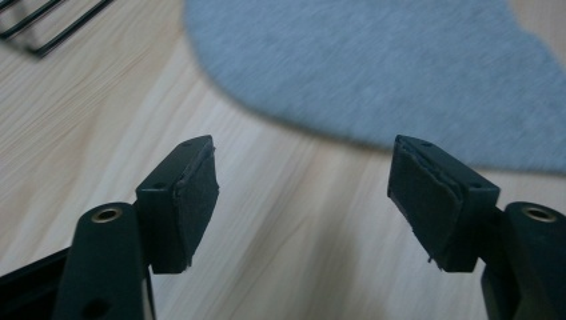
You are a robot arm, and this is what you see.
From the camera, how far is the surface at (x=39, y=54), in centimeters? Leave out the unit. 18.3
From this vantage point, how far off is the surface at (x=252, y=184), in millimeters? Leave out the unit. 140
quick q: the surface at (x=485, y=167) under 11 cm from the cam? Nope.
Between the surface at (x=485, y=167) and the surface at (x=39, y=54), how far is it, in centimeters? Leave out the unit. 26.9
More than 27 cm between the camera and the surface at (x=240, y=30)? Nope.
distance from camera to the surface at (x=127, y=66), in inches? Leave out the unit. 7.0
